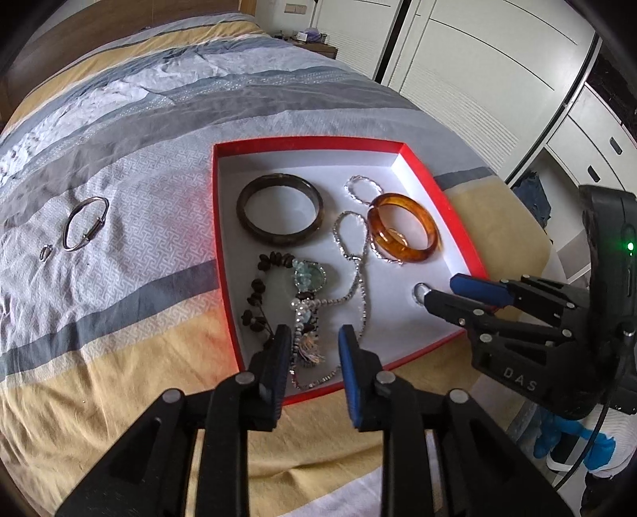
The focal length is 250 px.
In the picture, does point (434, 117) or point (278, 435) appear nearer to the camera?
point (278, 435)

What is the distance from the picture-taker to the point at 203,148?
0.222m

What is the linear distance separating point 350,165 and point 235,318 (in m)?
0.198

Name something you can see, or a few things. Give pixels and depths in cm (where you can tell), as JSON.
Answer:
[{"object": "small ring", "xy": [46, 251]}, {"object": "beaded pearl necklace", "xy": [305, 314]}, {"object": "dark bangle", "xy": [279, 209]}, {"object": "amber bangle", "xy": [404, 227]}, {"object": "red box", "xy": [422, 167], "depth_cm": 22.3}, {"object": "silver bangle", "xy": [86, 229]}]

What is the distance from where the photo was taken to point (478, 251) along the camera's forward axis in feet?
0.746

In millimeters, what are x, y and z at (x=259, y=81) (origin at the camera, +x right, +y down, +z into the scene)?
(-105, -353, 356)

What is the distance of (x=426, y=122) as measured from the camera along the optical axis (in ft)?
1.250

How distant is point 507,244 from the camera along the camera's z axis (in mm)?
247

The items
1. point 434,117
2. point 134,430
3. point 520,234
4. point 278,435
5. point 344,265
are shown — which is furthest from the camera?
point 434,117

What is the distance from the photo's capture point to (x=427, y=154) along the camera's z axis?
30.2cm

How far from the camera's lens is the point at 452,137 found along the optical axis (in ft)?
1.255

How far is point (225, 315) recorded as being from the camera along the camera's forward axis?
0.123m

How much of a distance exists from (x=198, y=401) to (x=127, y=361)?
10.5cm

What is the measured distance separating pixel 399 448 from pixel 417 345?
0.460 feet

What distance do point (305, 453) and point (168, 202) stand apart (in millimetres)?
224

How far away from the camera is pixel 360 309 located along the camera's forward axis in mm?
180

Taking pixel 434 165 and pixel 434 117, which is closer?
pixel 434 165

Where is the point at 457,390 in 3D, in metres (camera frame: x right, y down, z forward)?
(0.049, 0.043, 0.067)
